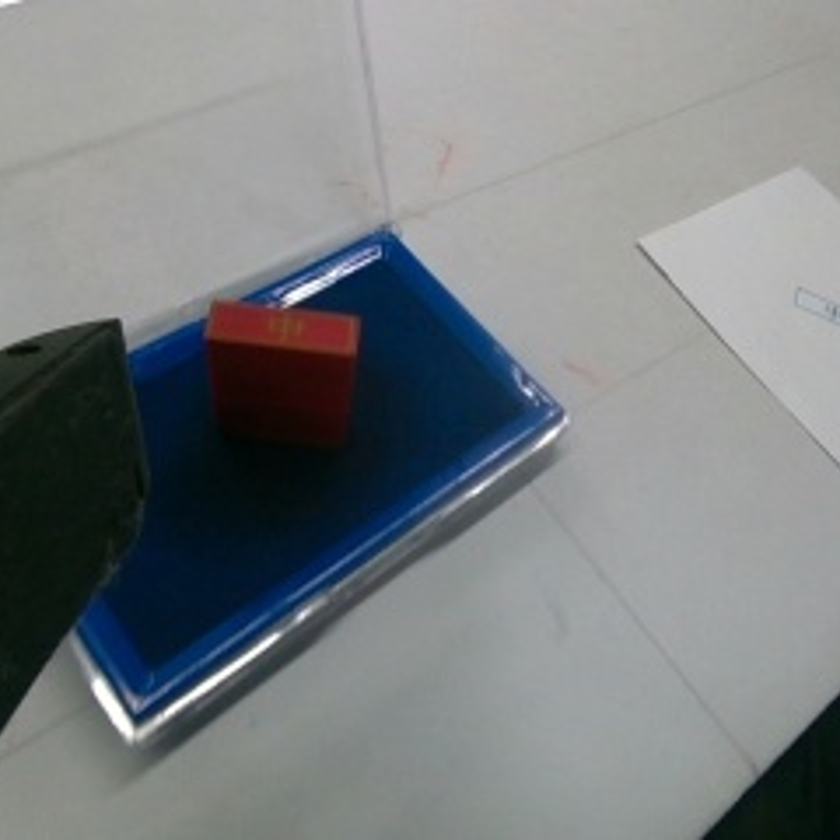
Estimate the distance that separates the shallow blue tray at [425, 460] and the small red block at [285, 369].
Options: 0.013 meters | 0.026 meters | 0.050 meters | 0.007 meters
0.050 meters
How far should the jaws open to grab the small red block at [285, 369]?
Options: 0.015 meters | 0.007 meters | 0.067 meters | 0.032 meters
0.032 meters
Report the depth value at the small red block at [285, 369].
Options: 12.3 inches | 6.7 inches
6.7 inches
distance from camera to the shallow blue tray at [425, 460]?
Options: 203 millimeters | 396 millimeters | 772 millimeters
203 millimeters
